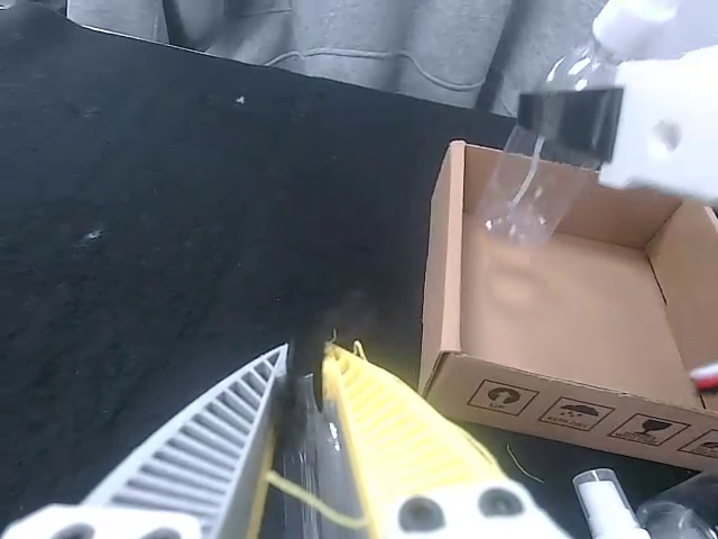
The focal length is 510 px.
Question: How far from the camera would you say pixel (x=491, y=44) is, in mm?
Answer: 518 millimetres

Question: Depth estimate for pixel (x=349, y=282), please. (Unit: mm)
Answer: 284 millimetres

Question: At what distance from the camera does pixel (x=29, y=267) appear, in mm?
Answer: 264 millimetres

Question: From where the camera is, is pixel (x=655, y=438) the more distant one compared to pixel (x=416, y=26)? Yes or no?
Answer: No

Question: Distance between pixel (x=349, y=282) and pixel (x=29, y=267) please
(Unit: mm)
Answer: 166 millimetres

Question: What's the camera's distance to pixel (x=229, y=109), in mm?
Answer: 376 millimetres

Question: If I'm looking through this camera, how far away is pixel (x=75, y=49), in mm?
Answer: 397 millimetres

